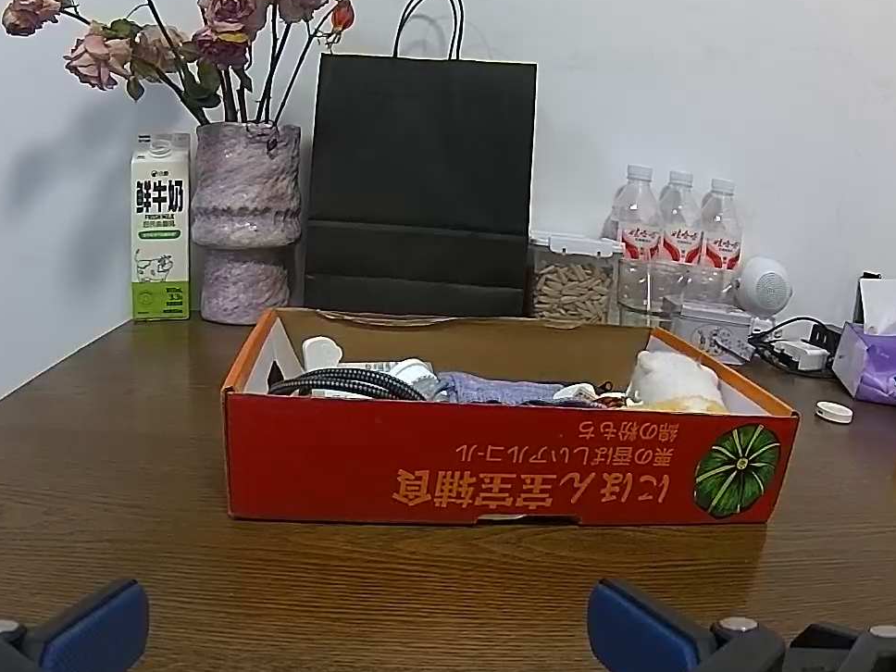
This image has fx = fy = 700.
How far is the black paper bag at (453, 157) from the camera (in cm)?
78.6
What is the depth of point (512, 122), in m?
0.714
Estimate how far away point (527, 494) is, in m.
0.356
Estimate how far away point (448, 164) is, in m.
0.739
